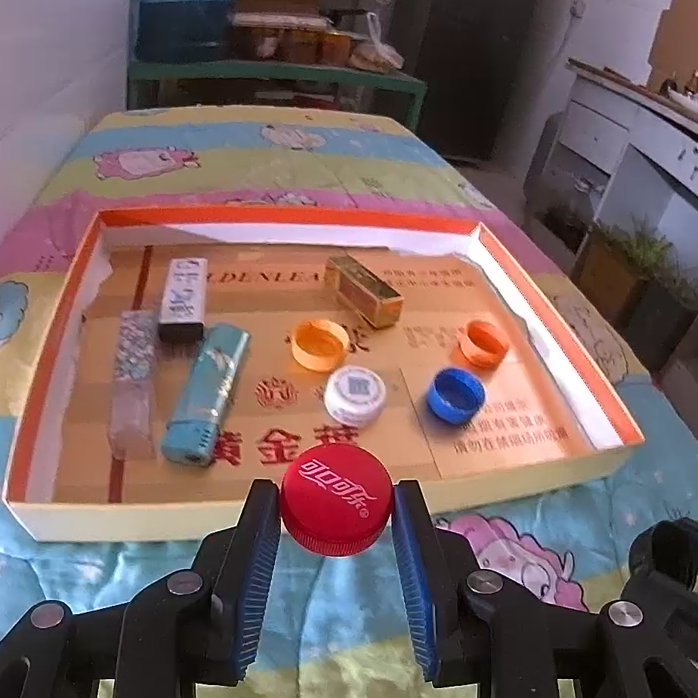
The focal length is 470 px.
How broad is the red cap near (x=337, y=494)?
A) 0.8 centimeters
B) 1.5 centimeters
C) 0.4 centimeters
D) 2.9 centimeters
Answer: D
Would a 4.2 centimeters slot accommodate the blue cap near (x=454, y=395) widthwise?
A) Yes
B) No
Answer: A
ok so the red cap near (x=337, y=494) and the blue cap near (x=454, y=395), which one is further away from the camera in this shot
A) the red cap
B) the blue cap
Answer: B
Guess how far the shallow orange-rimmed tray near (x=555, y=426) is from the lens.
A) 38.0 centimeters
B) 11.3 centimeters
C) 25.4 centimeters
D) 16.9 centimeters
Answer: C
